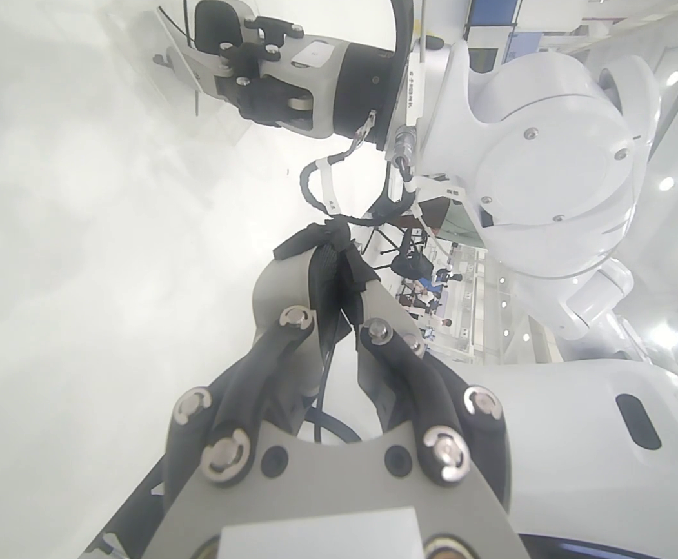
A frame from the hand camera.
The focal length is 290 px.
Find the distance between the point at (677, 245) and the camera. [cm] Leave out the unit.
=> 381
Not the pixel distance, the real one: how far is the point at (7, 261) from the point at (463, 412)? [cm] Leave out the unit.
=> 24
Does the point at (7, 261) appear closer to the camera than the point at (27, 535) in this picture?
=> yes
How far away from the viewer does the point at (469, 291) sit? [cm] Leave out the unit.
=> 550
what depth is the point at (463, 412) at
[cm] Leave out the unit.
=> 7
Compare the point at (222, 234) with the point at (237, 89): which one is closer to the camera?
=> point at (237, 89)
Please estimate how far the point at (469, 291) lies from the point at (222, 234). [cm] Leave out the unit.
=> 583
